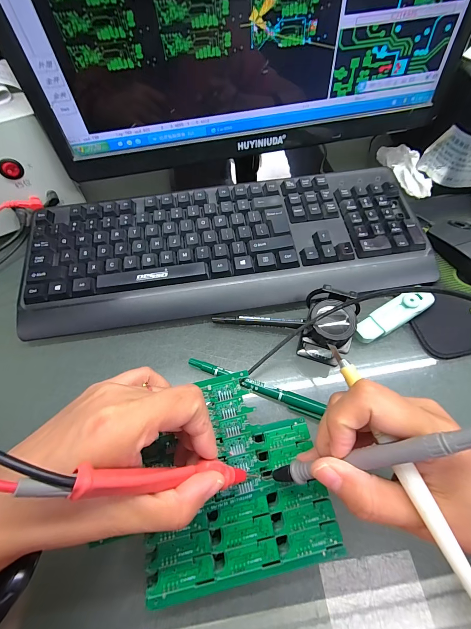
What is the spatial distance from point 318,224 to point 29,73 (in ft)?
0.99

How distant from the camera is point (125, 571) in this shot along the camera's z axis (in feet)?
0.66

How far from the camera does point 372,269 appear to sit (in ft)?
0.98

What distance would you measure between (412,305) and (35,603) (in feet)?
1.27

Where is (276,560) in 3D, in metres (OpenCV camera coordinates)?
(0.027, 0.159, 0.183)

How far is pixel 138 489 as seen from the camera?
0.14 meters

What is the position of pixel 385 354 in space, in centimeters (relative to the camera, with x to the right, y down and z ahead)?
(14.5, 3.9, 27.3)

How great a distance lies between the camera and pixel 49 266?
0.968 ft

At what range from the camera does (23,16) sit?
22.2 centimetres

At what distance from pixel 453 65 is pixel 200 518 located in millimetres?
496

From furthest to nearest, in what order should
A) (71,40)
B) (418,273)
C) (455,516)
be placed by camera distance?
(418,273) > (71,40) > (455,516)

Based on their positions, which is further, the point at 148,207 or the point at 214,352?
the point at 148,207

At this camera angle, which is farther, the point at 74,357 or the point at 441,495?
the point at 74,357

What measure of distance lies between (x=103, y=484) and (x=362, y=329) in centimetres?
24.4

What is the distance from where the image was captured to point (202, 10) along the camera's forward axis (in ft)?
0.78

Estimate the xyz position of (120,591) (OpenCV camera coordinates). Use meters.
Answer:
(-0.080, 0.194, 0.197)

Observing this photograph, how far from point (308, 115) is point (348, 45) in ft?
0.21

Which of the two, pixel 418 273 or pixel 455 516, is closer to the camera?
pixel 455 516

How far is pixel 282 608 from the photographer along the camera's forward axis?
0.19m

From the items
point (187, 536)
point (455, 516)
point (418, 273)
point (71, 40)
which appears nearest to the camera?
point (455, 516)

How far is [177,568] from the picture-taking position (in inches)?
7.14

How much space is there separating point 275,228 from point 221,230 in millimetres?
59

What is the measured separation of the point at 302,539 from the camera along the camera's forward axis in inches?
7.38
